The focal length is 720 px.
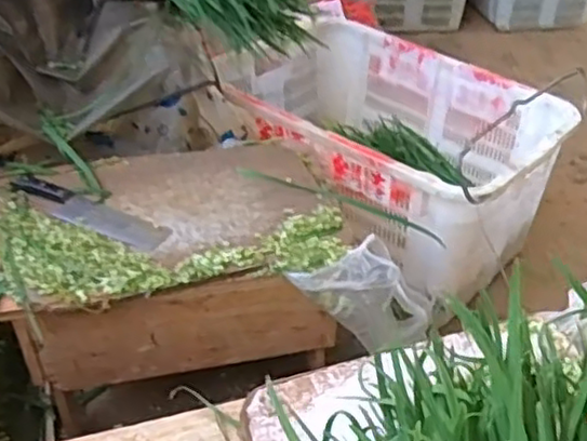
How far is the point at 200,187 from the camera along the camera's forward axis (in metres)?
1.251

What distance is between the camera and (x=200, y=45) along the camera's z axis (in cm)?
136.0

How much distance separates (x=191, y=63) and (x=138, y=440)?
723 mm

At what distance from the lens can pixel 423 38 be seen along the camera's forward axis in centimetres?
266.4

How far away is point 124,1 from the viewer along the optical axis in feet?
4.883

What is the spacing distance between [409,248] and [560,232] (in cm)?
59.1

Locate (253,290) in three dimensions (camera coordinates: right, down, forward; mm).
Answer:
(-56, 106, 1082)

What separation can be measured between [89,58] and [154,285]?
1.833ft

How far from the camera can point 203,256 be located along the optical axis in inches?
43.28

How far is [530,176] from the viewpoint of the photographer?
4.397 feet

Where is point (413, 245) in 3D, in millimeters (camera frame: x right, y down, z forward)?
(226, 49, 1335)

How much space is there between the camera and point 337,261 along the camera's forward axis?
109.4 centimetres

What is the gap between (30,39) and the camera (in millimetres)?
1434

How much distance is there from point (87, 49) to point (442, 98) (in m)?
0.741

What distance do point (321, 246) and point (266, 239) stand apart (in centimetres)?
8.4

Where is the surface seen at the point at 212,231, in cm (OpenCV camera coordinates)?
(-12.0, 2.2, 115.1)

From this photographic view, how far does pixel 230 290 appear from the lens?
1.070 m
